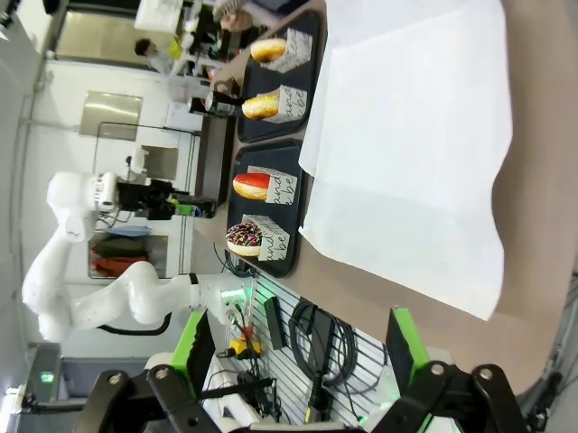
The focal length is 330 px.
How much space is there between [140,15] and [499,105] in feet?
10.679

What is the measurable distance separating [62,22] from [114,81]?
3.512 ft

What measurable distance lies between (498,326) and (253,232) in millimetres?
442

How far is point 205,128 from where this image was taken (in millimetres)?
1125

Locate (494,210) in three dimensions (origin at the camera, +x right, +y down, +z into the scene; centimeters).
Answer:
(20.3, -1.2, 28.0)

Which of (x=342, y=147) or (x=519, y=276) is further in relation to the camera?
(x=342, y=147)

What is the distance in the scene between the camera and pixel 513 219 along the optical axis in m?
0.262

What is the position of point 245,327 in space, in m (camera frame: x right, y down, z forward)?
(-0.145, 0.342, 1.021)

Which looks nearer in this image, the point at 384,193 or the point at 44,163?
the point at 384,193

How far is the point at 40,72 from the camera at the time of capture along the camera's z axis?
2631 millimetres

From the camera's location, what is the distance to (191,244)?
4.111m

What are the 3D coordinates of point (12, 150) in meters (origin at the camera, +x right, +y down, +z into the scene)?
(-2.859, -0.750, 2.431)

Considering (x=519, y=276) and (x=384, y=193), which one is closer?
(x=519, y=276)

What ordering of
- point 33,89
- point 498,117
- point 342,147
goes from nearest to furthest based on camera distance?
point 498,117, point 342,147, point 33,89

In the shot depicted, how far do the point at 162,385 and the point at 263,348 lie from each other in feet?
3.168

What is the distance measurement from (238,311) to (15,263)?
11.235 ft

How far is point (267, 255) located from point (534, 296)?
43.6 cm

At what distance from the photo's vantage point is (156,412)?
0.277ft

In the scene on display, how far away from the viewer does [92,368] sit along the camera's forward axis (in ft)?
11.466

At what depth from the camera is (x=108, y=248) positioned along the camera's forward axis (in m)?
3.573

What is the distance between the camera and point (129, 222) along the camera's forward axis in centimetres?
365.7

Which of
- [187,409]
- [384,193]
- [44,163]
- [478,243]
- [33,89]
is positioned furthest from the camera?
[44,163]

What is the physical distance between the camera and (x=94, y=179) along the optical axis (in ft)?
2.086
